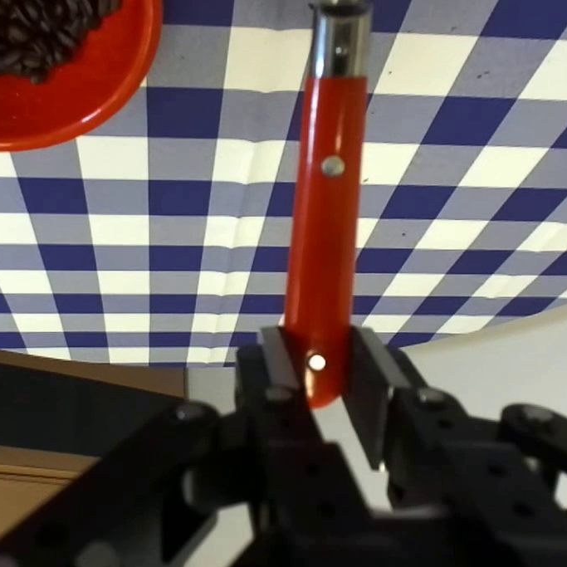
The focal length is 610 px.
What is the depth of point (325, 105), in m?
0.14
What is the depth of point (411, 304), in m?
0.60
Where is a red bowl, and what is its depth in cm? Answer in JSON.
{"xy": [8, 114], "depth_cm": 30.3}
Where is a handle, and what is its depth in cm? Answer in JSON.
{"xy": [319, 304], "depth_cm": 15.0}
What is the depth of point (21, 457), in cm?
107.5
